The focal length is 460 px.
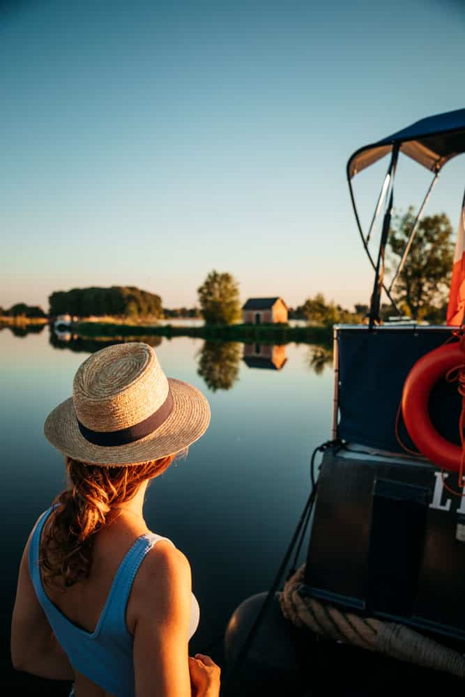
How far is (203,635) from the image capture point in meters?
4.59

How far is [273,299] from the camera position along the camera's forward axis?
243ft

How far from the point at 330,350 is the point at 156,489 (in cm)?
3289

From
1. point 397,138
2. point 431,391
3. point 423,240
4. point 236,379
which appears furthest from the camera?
point 423,240

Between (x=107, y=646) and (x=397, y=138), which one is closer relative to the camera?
(x=107, y=646)

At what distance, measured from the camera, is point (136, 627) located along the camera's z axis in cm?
105

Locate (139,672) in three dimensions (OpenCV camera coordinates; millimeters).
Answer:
(-209, 732, 1031)

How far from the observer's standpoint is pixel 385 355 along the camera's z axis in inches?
147

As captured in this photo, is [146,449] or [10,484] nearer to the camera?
[146,449]

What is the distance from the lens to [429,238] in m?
27.6

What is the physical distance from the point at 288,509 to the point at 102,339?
5837cm

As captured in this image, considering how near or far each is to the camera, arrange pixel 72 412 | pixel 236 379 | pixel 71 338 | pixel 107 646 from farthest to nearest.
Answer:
pixel 71 338 > pixel 236 379 > pixel 72 412 > pixel 107 646

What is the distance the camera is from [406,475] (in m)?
3.34

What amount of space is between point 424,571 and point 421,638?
1.42ft

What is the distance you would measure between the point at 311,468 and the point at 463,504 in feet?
3.95

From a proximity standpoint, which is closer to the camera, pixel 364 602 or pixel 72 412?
pixel 72 412

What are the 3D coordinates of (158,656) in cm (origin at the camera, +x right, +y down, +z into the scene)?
(-16, 68, 101)

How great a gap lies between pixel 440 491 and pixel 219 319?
63.7m

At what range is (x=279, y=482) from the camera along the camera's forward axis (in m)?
8.59

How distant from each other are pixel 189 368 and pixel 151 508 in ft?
62.2

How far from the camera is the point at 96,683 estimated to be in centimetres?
126

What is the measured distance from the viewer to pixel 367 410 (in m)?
3.85

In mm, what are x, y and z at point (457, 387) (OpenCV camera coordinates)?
(1612, 277, 3271)
